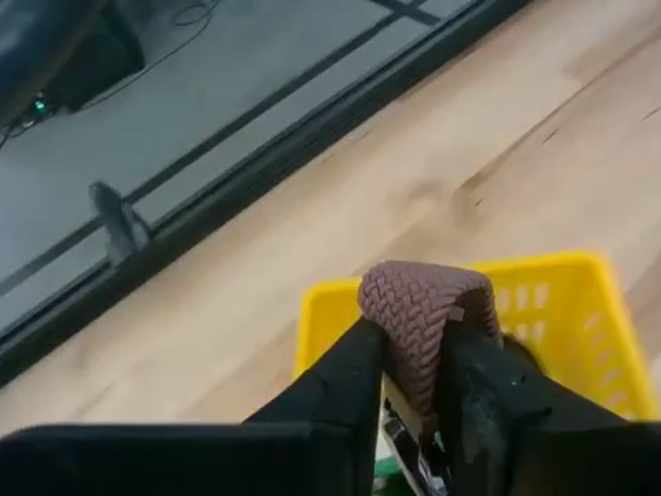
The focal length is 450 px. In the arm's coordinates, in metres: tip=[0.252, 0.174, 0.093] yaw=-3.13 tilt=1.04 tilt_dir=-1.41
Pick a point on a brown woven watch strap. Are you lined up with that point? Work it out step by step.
Brown woven watch strap: pixel (422, 324)
Going straight down, the gripper lands at: (407, 330)
Gap right in the image ~ 0.005 m
Gap up in the image ~ -0.008 m
Image right, in the arm's axes = (cos(yaw), sin(yaw)) = (cos(-3.13), sin(-3.13)) = (-1.000, -0.012)
Image up, in the arm's axes = (-sin(yaw), cos(yaw)) = (0.012, -1.000)
Move = gap right * image right + gap up * image up = 0.005 * (-1.000, -0.012) + (-0.008) * (0.012, -1.000) = (-0.005, 0.008) m
Target = tip + move = (0.252, 0.174) + (-0.005, 0.008) = (0.247, 0.182) m
Distance to move = sqrt((-0.005)**2 + 0.008**2) = 0.009 m
Lined up (within 0.02 m)? 0.009 < 0.02, so yes
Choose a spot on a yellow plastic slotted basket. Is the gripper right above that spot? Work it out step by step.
Yellow plastic slotted basket: pixel (570, 298)
Going straight down, the gripper lands at: (407, 330)
Gap right in the image ~ 0.052 m
Gap up in the image ~ 0.035 m
Image right, in the arm's axes = (cos(yaw), sin(yaw)) = (cos(-3.13), sin(-3.13)) = (-1.000, -0.012)
Image up, in the arm's axes = (-sin(yaw), cos(yaw)) = (0.012, -1.000)
Move = gap right * image right + gap up * image up = 0.052 * (-1.000, -0.012) + 0.035 * (0.012, -1.000) = (-0.052, -0.036) m
Target = tip + move = (0.252, 0.174) + (-0.052, -0.036) = (0.200, 0.138) m
Distance to move = sqrt((-0.052)**2 + (-0.036)**2) = 0.063 m
Lined up (within 0.02 m)? 0.063 >= 0.02, so no
